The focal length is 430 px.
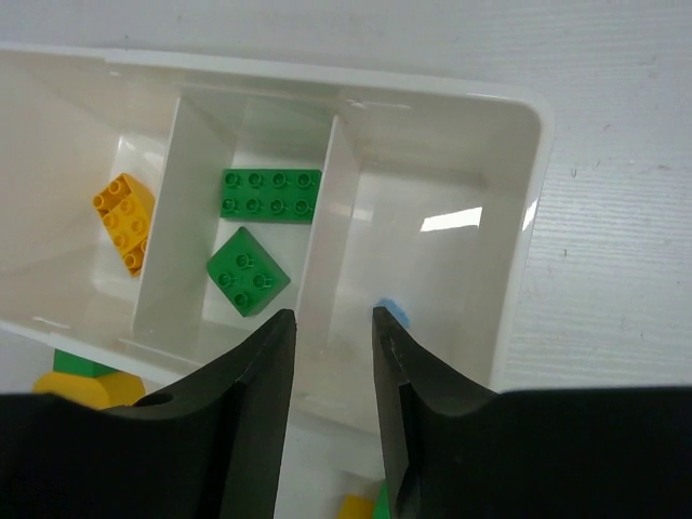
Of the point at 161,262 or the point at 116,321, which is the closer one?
the point at 161,262

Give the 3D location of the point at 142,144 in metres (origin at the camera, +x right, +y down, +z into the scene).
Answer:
(-0.145, -0.083, 0.299)

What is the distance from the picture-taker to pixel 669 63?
226 millimetres

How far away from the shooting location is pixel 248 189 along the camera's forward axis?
0.862ft

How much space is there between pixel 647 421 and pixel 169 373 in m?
0.184

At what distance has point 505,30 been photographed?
0.246 metres

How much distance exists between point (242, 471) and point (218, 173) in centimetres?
21.9

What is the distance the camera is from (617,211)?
0.229 m

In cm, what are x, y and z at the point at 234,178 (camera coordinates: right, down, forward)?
(-7.1, -5.2, 26.5)

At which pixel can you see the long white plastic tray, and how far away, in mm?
[517,141], 169 mm

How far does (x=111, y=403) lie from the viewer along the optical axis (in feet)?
0.868

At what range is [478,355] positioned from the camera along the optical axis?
0.179 meters

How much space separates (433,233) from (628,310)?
112 mm

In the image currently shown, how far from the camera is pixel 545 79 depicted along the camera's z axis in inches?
9.45

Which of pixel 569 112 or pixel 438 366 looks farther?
pixel 569 112

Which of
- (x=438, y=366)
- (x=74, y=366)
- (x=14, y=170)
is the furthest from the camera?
(x=74, y=366)

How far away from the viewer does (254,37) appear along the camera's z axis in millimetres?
284

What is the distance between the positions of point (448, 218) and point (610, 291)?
0.311 feet
